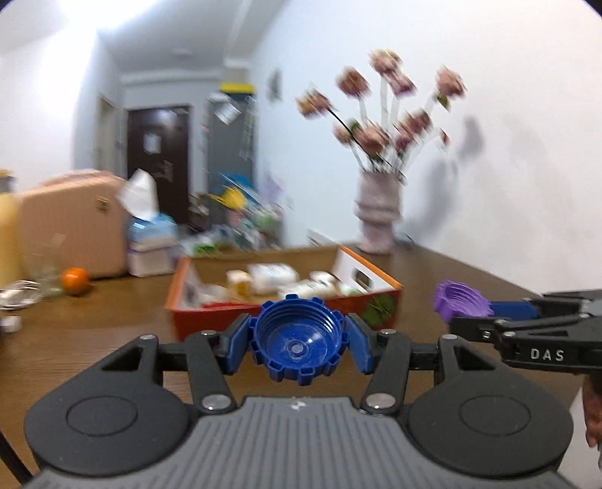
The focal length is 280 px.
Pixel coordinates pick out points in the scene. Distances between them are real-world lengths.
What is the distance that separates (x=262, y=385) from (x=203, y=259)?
30.4 cm

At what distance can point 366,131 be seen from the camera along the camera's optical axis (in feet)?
1.87

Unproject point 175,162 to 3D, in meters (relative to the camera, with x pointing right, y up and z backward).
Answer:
(-2.096, 1.491, -4.219)

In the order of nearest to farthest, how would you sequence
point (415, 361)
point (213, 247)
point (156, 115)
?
point (415, 361) → point (213, 247) → point (156, 115)

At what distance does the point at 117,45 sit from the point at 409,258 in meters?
3.94

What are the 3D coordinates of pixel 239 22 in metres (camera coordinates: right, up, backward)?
(-0.621, 2.347, -2.129)

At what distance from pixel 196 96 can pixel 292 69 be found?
301.8 centimetres

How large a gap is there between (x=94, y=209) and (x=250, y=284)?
39.3cm

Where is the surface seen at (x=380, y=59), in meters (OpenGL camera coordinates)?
(0.192, 0.457, -0.539)

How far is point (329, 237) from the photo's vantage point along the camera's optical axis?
1.58 metres

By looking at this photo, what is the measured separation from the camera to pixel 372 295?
38.1 centimetres

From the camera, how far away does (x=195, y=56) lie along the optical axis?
124.38 inches

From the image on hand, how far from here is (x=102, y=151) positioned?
2.91 meters

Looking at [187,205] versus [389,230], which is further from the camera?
[187,205]

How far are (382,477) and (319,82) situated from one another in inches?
69.86

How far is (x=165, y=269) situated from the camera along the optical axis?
0.61 metres

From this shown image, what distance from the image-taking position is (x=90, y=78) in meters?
1.99

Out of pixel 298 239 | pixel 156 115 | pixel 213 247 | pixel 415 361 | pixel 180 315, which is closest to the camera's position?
pixel 415 361

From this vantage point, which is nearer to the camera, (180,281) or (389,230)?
(180,281)

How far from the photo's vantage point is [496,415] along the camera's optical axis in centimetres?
4.4

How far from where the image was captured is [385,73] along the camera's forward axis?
55.6 centimetres

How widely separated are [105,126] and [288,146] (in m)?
2.95

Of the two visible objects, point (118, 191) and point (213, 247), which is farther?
point (213, 247)
